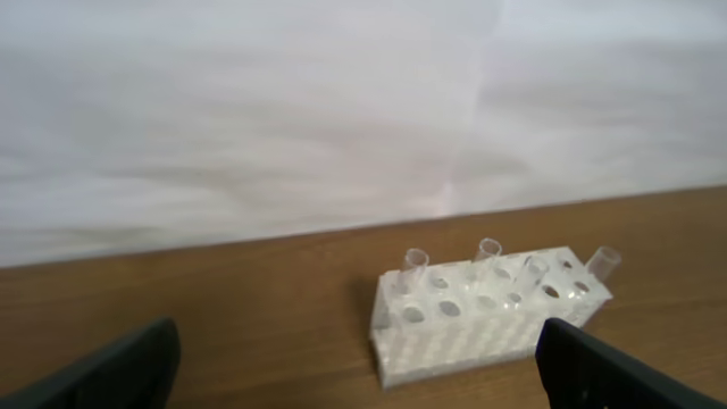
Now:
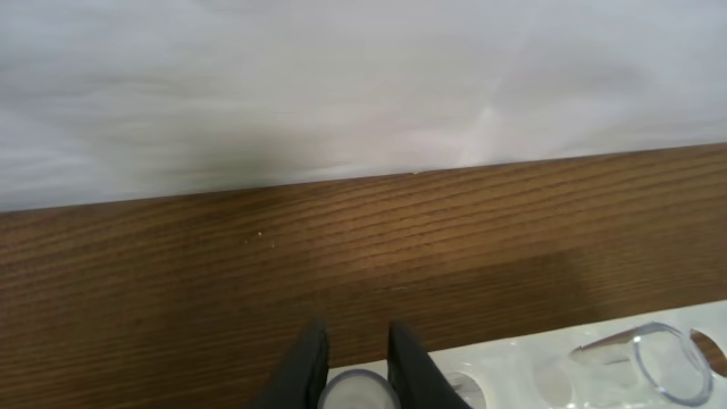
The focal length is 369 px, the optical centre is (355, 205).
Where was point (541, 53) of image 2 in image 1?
[470, 155]
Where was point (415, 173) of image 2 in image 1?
[410, 222]
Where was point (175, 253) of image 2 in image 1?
[279, 268]
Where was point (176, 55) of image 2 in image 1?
[296, 163]
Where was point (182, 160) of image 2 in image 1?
[282, 216]
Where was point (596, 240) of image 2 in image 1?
hidden
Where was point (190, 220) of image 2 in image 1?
[284, 251]
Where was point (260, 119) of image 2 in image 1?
[328, 192]
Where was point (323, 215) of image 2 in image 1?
[359, 246]
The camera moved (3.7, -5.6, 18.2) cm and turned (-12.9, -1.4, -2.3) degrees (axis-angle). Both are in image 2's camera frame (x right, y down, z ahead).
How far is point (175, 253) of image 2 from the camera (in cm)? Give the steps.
Same point in image 1: (279, 268)
Lens distortion: small
Without the rotation = (279, 268) rotated by (12.9, 1.4, 2.3) degrees = (288, 181)
Parallax in x = 288 - 175 = 113 px
Pixels from centre = 288 - 355 = -67 px
Depth = (focal length * move right - pixels from centre * move ahead) / parallax = (369 * 3.7 - (-67) * 18.2) / 113 = (1365.3 - (-1219.4)) / 113 = 2584.7 / 113 = 22.9 cm
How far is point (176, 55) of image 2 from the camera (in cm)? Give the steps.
Same point in image 1: (296, 163)
Lens distortion: small
Without the rotation = (296, 163) rotated by (12.9, 1.4, 2.3) degrees = (306, 73)
Parallax in x = 306 - 176 = 130 px
Pixels from centre = 306 - 355 = -49 px
Depth = (focal length * move right - pixels from centre * move ahead) / parallax = (369 * 3.7 - (-49) * 18.2) / 130 = (1365.3 - (-891.8)) / 130 = 2257.1 / 130 = 17.4 cm
